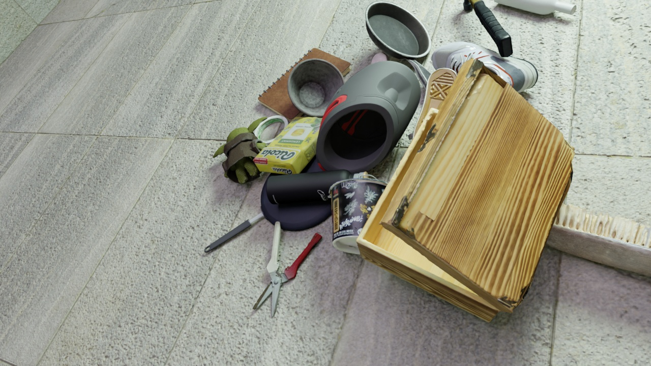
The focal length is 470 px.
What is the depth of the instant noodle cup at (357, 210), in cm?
87.8
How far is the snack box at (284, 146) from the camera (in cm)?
107.7
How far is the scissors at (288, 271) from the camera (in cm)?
94.2
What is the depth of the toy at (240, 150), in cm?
113.3
